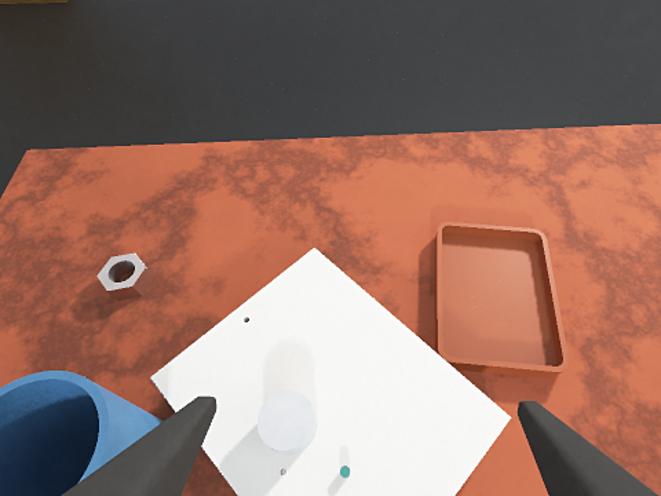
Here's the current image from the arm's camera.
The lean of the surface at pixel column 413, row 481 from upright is 90°.
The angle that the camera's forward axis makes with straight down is 34°.
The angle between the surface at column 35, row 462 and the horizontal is 90°.
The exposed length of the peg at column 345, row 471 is 0.7 centimetres.
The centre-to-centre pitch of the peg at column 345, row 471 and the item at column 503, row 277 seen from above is 21.0 centimetres.
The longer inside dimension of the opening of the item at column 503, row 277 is 14.3 centimetres.
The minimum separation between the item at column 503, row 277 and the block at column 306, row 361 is 1.2 centimetres.
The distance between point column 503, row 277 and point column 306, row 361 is 21.6 centimetres.
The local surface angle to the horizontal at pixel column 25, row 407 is 90°.
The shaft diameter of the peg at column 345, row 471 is 0.7 centimetres.
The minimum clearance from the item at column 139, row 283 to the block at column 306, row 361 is 10.4 centimetres.
